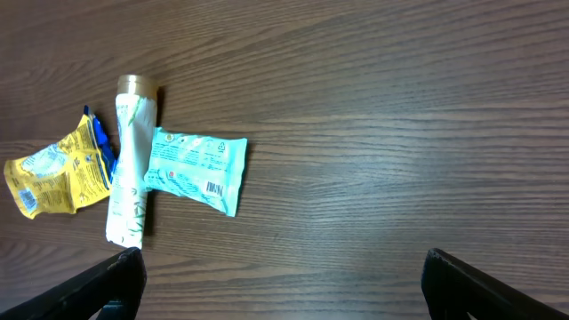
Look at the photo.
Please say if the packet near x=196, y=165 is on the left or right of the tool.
Pretty sure it's left.
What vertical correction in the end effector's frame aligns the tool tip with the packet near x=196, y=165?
Go 2.9 in down.
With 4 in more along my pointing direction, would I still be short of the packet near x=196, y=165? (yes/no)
Yes
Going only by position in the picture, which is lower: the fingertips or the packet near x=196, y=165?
The fingertips are lower in the picture.
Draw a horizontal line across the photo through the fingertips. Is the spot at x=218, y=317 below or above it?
The spot at x=218, y=317 appears below the fingertips in the photo.
